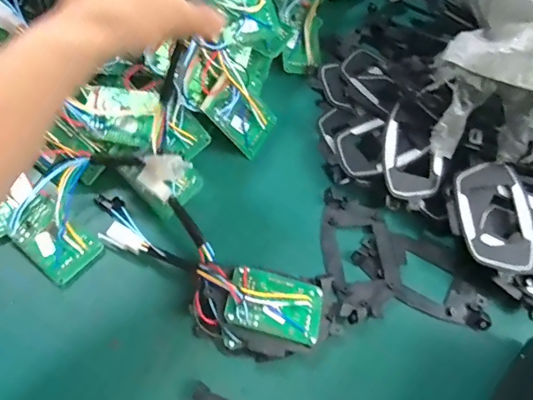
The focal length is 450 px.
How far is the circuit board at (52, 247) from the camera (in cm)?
38.2
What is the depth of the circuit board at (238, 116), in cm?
42.3
